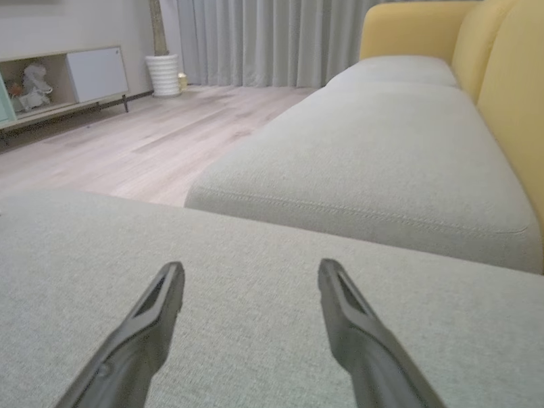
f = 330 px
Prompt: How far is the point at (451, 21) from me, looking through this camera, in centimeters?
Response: 230.1 cm

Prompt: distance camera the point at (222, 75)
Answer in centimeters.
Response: 398.2 cm

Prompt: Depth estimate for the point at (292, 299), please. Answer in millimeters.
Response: 253 mm

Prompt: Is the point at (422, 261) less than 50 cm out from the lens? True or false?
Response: true

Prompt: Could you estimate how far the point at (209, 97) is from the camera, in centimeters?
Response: 335.0 cm

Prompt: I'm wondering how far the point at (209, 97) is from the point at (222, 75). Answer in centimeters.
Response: 76.9 cm

